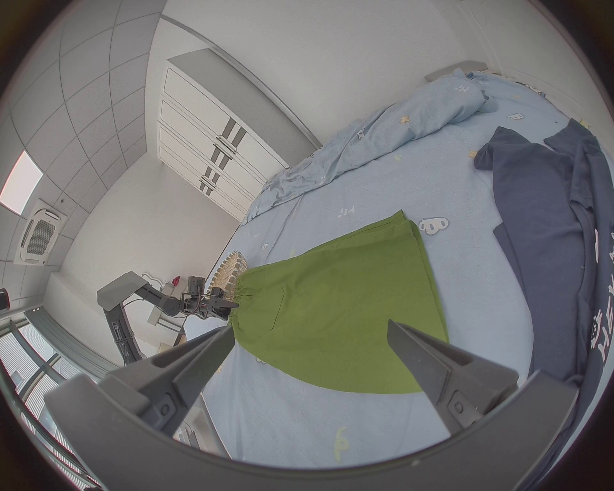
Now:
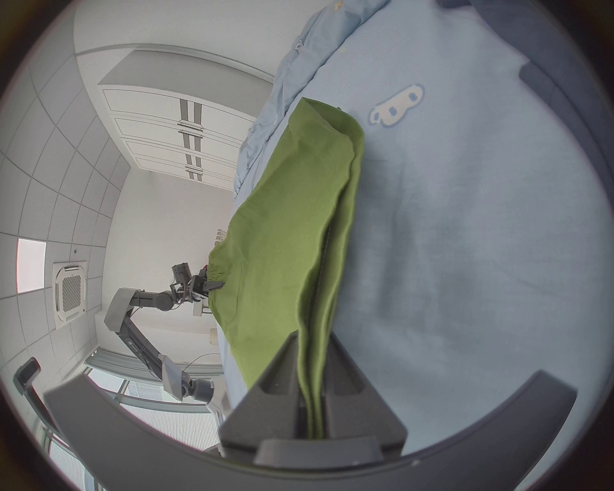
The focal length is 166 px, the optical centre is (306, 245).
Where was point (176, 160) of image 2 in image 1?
[195, 167]
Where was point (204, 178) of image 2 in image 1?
[213, 194]
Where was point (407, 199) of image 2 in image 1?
[435, 270]
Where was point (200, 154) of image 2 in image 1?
[220, 172]
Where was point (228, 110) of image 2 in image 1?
[267, 148]
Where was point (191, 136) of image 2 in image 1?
[222, 153]
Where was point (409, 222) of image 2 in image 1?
[435, 279]
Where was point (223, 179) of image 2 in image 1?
[232, 204]
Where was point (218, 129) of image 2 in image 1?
[249, 159]
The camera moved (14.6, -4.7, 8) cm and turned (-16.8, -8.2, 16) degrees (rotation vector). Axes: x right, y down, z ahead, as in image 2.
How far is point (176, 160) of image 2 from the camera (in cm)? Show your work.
Same point in image 1: (195, 167)
Lens distortion: too large to triangulate
Depth by eye ≈ 157.1 cm
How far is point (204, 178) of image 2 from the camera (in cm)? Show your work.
Same point in image 1: (213, 194)
Lens distortion: too large to triangulate
Depth by eye ≈ 203.7 cm
